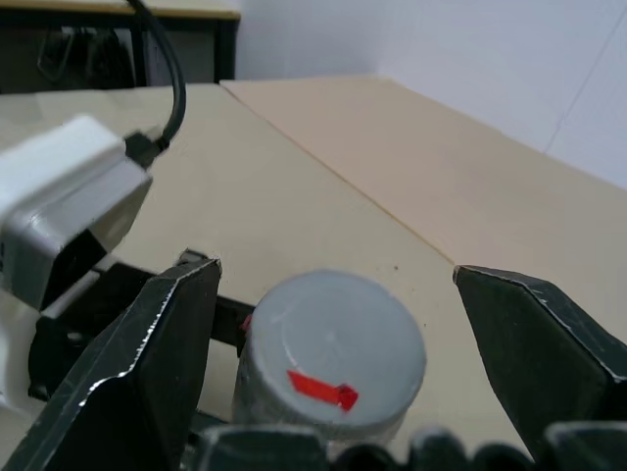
The distance from the spot at pixel (41, 264) to the ribbed grey round lid seen at (333, 353) is 8 centimeters.
The distance from the spot at pixel (303, 325) to the spot at pixel (296, 400) is 2 centimeters.
The distance from the spot at pixel (320, 392) to the spot at pixel (317, 161) is 44 centimeters.
The distance from the spot at pixel (30, 383) to the spot at pixel (319, 305) is 11 centimeters.
The range from the camera to the ribbed grey round lid seen at (333, 353) is 9 centimeters.
From the camera's viewpoint, the farther of the spot at pixel (41, 264) and the spot at pixel (317, 161) is the spot at pixel (317, 161).
From where the picture was taken, the spot at pixel (303, 325) is about 10 centimeters away.
